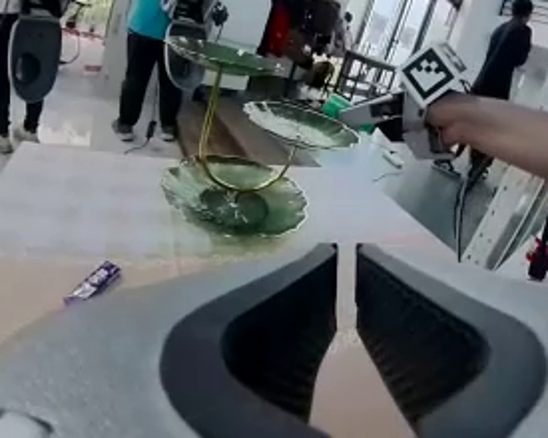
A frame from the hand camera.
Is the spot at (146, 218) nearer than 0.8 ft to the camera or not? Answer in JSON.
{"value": false}

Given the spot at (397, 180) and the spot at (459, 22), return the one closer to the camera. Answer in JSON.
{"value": "spot at (397, 180)"}

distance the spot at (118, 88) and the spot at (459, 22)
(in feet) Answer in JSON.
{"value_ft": 19.6}

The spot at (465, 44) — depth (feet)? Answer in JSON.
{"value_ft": 14.7}

